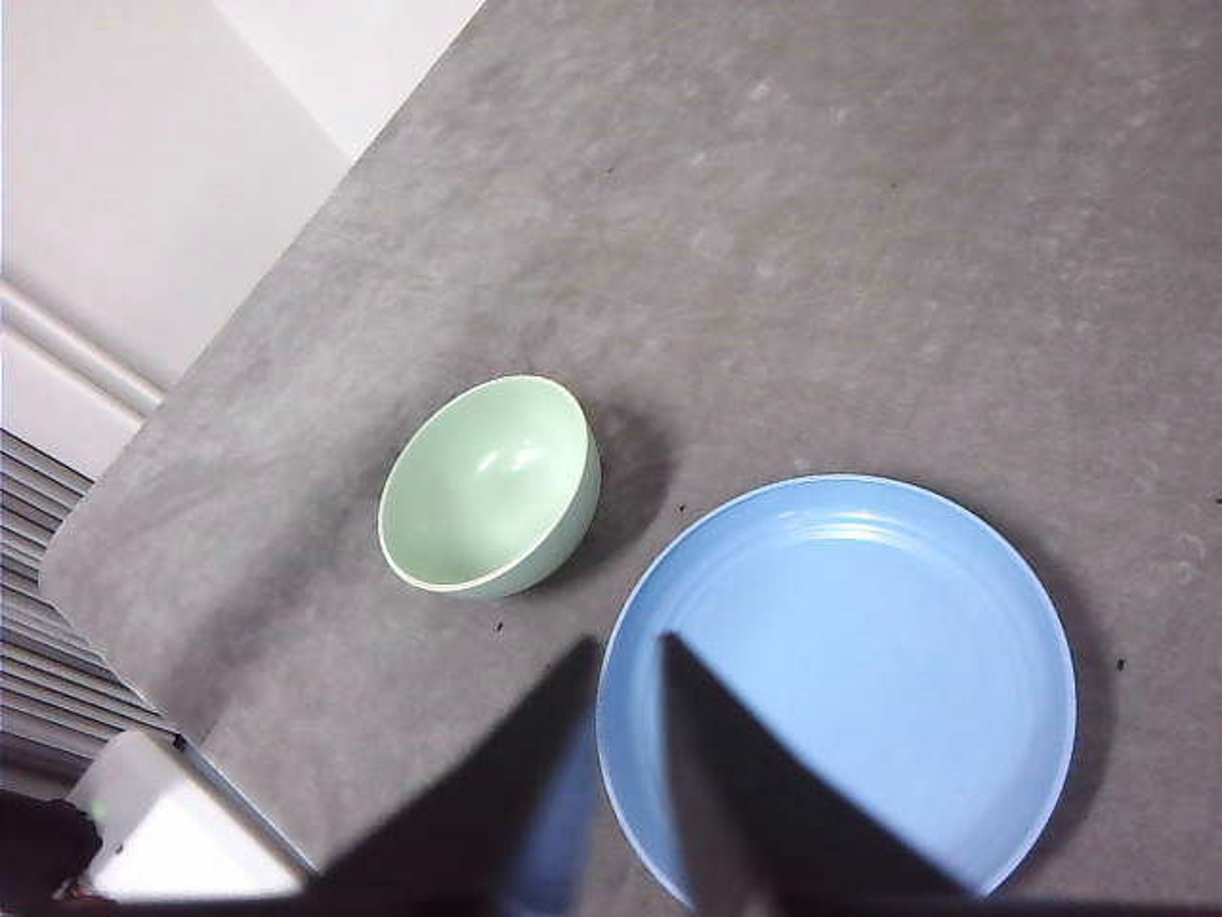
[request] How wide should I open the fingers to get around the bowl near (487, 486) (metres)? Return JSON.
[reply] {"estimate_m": 0.13}
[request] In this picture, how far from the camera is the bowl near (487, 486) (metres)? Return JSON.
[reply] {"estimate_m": 0.53}
